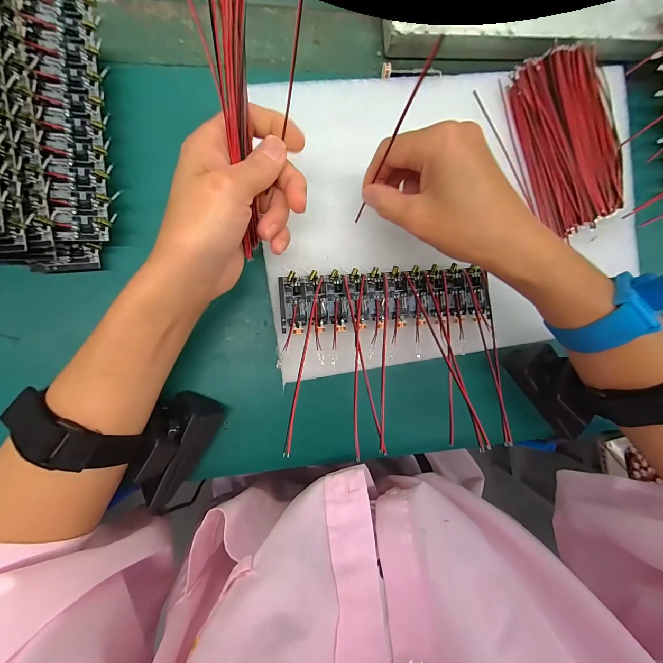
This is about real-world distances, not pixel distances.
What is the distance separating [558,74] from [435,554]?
0.358m

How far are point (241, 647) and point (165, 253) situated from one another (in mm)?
192

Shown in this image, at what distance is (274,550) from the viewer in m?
0.172

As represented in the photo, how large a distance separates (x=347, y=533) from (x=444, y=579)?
0.058 metres

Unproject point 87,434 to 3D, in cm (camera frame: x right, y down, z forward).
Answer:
(-13.1, 5.5, 16.0)

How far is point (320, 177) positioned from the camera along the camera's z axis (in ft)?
0.738

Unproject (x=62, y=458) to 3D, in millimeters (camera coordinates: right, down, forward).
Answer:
(-141, 67, 157)

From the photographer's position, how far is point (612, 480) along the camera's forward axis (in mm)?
208

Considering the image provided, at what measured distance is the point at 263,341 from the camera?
23.2 centimetres

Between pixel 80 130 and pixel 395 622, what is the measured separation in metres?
0.353

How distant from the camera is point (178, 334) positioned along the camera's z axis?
0.569 ft

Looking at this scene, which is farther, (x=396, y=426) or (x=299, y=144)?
(x=396, y=426)

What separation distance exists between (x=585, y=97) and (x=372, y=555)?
371mm

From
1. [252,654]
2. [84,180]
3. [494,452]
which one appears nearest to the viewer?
[252,654]

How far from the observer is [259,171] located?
0.524ft

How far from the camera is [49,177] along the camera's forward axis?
0.189 metres

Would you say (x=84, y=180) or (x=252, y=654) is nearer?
(x=252, y=654)

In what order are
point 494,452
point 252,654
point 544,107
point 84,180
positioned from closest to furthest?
1. point 252,654
2. point 84,180
3. point 544,107
4. point 494,452

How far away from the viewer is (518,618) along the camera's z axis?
15.6cm

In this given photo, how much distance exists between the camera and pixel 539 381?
21.2 cm

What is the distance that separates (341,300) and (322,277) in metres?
0.022

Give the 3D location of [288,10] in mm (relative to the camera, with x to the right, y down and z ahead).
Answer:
(-33, -248, 231)

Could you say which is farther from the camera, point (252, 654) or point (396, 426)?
point (396, 426)
